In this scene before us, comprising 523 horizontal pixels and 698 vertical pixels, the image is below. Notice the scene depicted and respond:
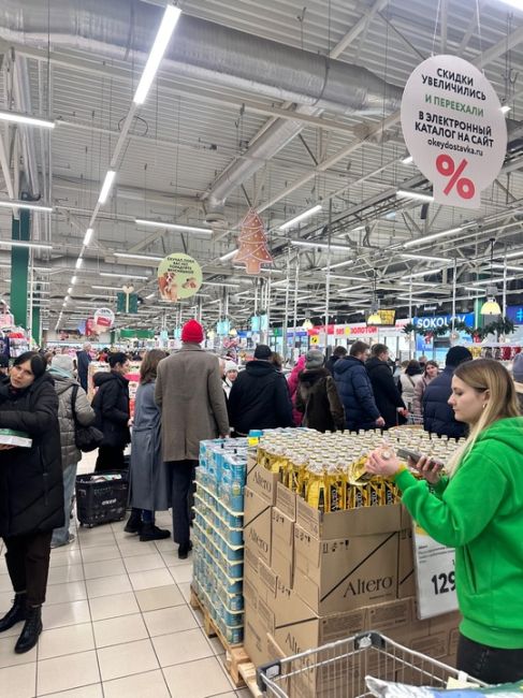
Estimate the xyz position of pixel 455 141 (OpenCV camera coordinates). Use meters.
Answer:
(1.34, -1.43, 3.32)

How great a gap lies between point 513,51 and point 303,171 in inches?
181

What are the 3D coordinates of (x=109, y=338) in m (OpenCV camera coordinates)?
(-13.80, -0.92, 43.75)

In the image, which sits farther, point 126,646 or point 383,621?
point 126,646

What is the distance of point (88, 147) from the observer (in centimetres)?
928

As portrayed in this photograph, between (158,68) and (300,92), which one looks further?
(300,92)

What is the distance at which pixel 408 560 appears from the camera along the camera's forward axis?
1989 millimetres

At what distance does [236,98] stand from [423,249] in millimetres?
9567

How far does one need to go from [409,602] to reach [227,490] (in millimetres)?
1094

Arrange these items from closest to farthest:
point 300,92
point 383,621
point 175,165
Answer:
point 383,621 → point 300,92 → point 175,165

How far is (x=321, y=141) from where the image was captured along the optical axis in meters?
7.96

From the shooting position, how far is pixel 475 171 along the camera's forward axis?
342cm

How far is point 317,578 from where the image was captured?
1.82m

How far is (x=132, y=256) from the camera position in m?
11.8

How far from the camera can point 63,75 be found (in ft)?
22.3

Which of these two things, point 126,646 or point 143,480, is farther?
point 143,480

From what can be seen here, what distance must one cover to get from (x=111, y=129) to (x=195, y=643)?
6755 millimetres

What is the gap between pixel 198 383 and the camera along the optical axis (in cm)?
390

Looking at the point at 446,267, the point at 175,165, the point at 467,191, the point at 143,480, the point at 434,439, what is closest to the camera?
the point at 434,439

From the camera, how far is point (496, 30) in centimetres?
577

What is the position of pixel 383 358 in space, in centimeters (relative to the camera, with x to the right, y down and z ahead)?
(151, 11, 598)

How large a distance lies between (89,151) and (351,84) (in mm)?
6021

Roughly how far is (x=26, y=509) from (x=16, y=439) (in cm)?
45
